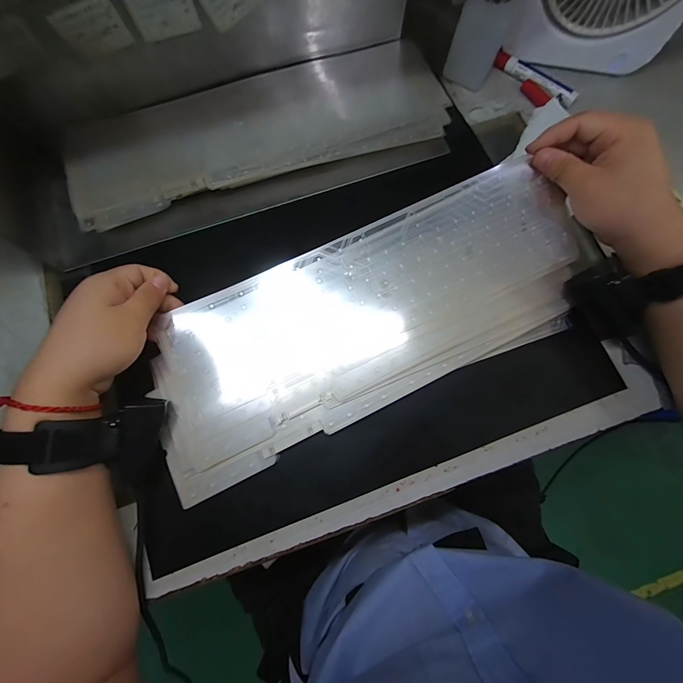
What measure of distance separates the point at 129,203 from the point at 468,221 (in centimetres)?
35.6

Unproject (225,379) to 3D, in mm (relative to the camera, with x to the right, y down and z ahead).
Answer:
(-110, 37, 293)

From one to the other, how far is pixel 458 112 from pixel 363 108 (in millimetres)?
132

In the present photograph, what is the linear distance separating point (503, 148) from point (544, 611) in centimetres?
48.0

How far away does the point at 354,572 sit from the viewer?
0.402m

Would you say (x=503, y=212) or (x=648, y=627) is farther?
(x=503, y=212)

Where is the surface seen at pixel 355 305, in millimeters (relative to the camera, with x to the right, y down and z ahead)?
(14, -36, 309)

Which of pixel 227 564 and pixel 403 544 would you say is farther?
pixel 403 544

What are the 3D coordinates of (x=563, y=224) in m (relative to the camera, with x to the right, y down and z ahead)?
(0.223, -0.118, 0.311)

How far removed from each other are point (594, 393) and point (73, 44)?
63.0cm

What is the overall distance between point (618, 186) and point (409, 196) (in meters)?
0.340

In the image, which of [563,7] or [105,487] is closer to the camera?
[105,487]

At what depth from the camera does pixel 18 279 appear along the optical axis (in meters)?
0.339

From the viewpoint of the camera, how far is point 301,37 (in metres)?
0.371

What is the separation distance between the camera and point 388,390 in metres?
0.295

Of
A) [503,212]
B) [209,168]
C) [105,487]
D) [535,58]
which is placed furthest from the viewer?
[535,58]

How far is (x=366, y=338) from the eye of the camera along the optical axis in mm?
303

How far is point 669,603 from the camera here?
104.1cm

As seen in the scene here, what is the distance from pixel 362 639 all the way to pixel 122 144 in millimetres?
606

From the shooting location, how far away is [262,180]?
0.354 m

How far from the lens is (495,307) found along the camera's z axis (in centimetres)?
31.5

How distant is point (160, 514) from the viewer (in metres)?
0.272

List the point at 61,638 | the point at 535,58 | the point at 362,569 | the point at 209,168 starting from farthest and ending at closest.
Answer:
the point at 535,58, the point at 362,569, the point at 209,168, the point at 61,638
